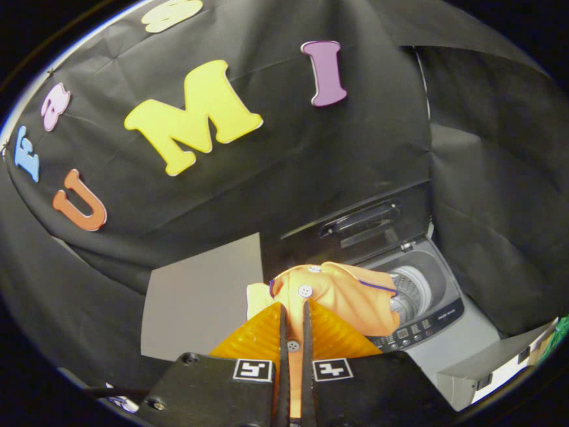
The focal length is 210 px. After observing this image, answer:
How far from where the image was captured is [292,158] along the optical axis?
71.4 centimetres

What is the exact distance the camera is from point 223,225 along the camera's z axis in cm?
85.3

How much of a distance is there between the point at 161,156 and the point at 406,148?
88.3 centimetres

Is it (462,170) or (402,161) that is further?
(402,161)

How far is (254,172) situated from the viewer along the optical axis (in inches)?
28.04

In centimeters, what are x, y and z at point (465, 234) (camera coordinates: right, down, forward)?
(77.0, 9.5, 64.5)

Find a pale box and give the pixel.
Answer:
(498, 368)

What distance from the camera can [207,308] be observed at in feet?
1.151

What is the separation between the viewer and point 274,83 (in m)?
0.496

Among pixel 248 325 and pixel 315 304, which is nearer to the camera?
pixel 248 325

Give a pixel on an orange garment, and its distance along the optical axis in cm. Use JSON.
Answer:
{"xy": [346, 294], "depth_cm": 14.3}

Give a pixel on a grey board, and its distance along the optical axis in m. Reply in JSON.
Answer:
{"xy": [200, 301], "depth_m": 0.370}

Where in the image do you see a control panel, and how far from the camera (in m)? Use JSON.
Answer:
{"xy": [420, 330], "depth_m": 0.324}

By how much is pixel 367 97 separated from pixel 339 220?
1.809 feet

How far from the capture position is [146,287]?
961mm

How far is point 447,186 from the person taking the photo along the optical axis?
662 mm

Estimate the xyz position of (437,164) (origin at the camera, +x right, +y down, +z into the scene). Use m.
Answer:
(0.614, -0.236, 0.662)

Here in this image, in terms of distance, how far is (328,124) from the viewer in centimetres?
65.5

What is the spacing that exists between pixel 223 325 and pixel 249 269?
13.7 cm

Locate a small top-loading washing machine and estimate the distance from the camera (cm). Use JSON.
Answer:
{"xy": [440, 311], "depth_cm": 33.0}

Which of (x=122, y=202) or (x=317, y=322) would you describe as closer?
(x=317, y=322)

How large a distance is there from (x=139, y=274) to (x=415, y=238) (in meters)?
1.293
